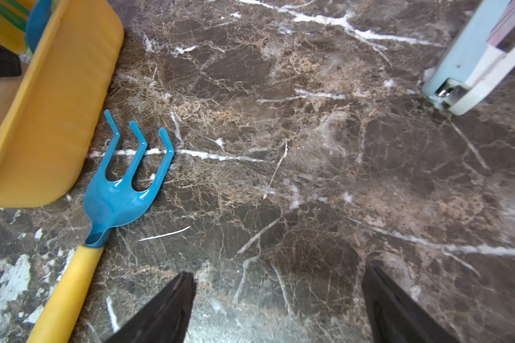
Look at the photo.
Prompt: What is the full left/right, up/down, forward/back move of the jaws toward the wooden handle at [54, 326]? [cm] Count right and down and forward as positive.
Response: -17.5, 7.8, 2.1

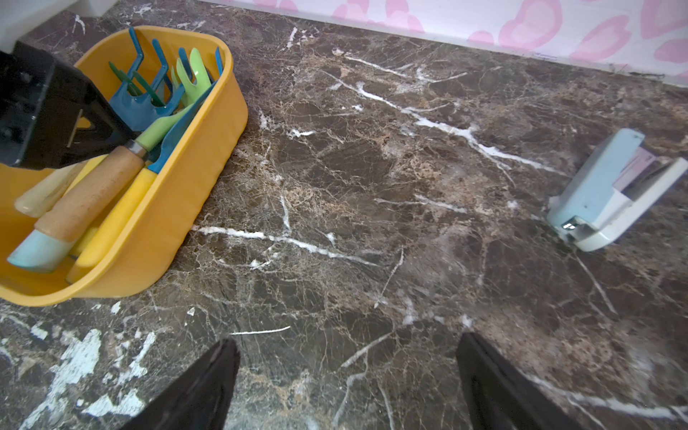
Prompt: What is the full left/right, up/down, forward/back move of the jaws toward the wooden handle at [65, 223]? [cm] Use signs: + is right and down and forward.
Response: -21.4, -0.2, 9.6

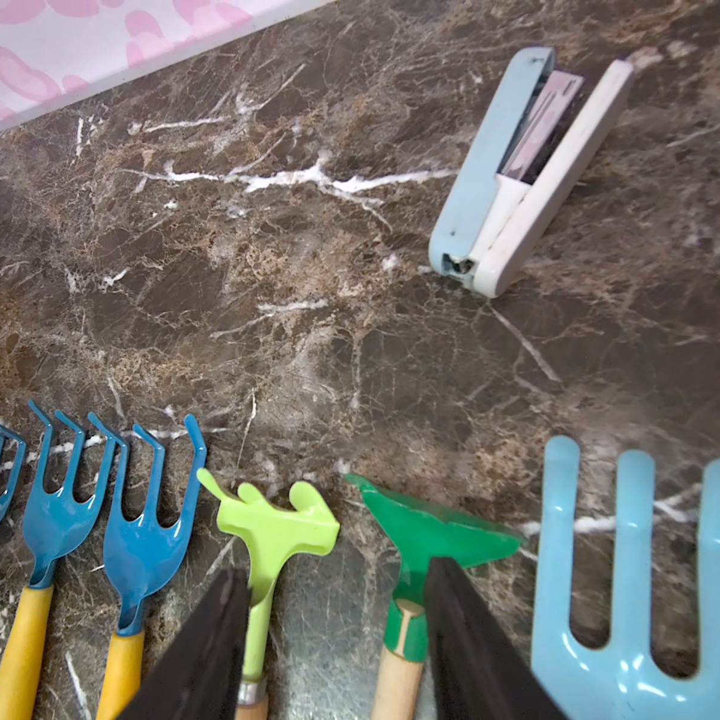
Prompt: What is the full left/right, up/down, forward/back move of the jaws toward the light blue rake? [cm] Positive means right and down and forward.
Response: 10.1, 8.1, 2.4

